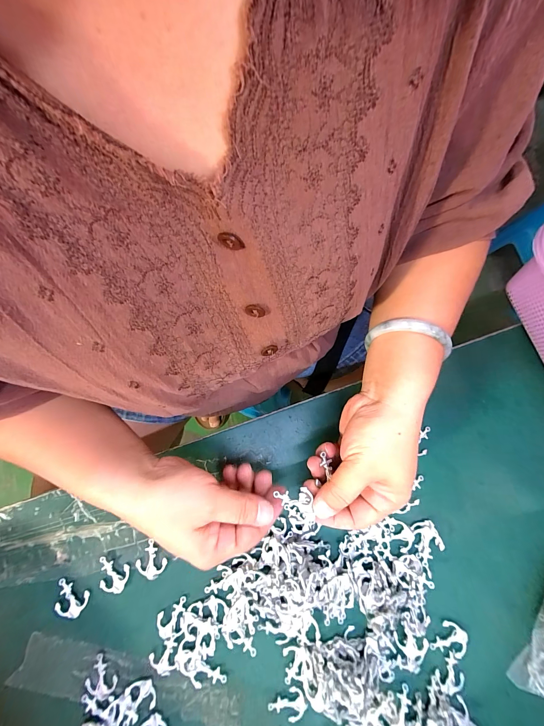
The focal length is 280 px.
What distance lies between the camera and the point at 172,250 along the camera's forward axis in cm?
14.7

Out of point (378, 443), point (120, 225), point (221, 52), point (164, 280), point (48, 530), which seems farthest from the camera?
point (48, 530)

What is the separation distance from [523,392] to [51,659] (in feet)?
1.72

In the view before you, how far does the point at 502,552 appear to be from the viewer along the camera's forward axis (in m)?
0.28

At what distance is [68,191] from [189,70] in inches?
2.68

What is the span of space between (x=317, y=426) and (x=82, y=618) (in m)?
0.28

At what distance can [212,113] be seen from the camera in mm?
119

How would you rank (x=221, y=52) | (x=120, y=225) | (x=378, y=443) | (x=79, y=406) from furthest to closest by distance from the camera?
(x=79, y=406) → (x=378, y=443) → (x=120, y=225) → (x=221, y=52)

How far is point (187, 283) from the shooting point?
0.524 ft

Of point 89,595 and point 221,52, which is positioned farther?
point 89,595

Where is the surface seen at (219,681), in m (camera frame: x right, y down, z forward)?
(-0.046, 0.282, 0.248)

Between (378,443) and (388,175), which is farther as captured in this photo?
(378,443)

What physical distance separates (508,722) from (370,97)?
1.592ft

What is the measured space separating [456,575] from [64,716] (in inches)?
14.63

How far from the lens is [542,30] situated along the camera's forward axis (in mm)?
137

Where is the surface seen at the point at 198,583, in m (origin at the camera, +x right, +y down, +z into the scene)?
(-0.069, 0.206, 0.262)

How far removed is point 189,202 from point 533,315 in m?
0.34

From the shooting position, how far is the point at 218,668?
25.0 centimetres

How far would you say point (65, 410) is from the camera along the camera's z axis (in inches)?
9.23

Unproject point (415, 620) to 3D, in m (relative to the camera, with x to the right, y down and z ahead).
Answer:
(0.130, 0.234, 0.254)

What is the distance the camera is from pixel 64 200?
119 millimetres

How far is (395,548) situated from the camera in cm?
27.0

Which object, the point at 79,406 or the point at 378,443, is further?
the point at 79,406
